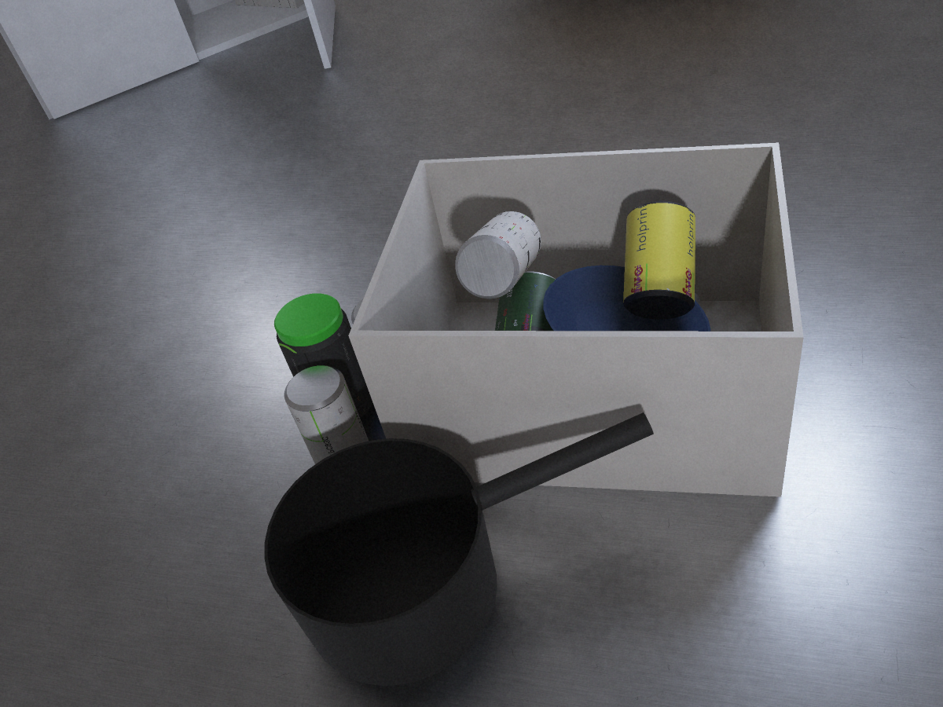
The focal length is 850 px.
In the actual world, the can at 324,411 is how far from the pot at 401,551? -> 0.165 meters
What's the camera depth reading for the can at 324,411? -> 0.884 meters
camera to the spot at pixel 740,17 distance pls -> 1.609 meters
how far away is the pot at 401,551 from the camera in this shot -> 0.874 meters
